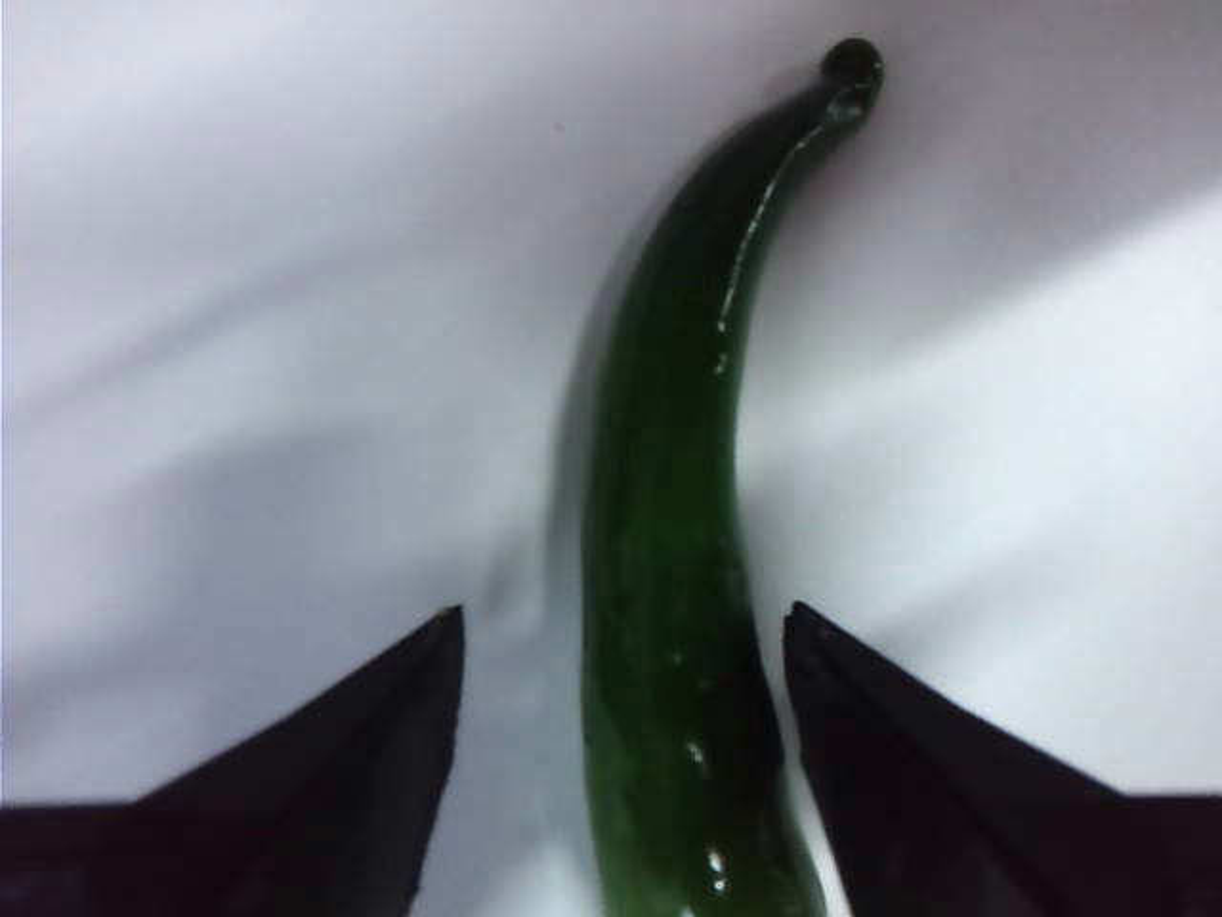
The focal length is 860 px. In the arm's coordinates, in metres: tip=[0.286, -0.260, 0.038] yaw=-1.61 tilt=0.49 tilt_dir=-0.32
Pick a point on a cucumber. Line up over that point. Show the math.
Cucumber: at (669, 554)
Going straight down, the gripper lands at: (624, 635)
Error right in the picture ≈ 0.005 m
Error up in the picture ≈ 0.012 m
Picture right, in the arm's axes = (cos(yaw), sin(yaw)) = (cos(-1.61), sin(-1.61)) = (-0.039, -0.999)
Picture up, in the arm's axes = (-sin(yaw), cos(yaw)) = (0.999, -0.039)
Move = error right × picture right + error up × picture up = 0.005 × (-0.039, -0.999) + 0.012 × (0.999, -0.039) = (0.012, -0.005) m
New position = tip + move = (0.286, -0.260) + (0.012, -0.005) = (0.298, -0.265) m
Distance to move = √(0.012² + (-0.005)²) = 0.013 m
Lined up before moving (within 0.02 m)? 0.013 < 0.02, so yes
